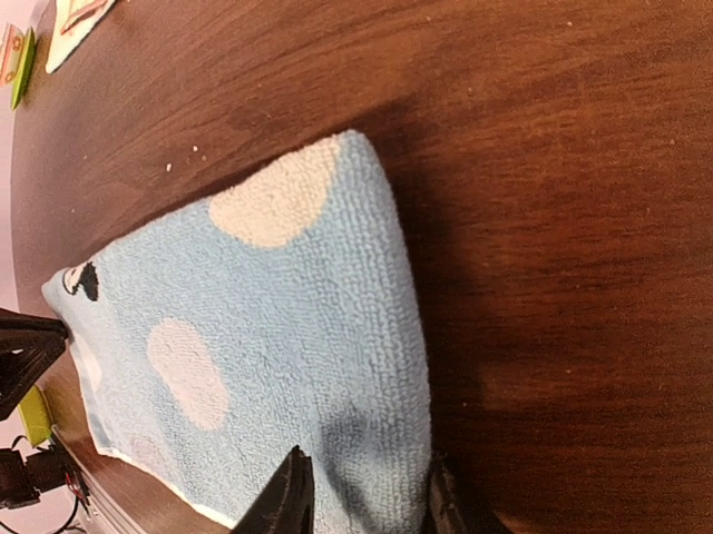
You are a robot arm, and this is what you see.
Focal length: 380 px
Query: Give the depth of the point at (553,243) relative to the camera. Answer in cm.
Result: 7.4 cm.
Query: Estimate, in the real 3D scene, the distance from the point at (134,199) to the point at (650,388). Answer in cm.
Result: Around 21.4 cm.
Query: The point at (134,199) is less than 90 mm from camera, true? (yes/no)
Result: No.
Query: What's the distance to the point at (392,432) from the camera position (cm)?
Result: About 7.7 cm from the camera.
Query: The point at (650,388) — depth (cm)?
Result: It's 6.3 cm away.
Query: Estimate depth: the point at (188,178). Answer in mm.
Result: 137 mm, roughly.
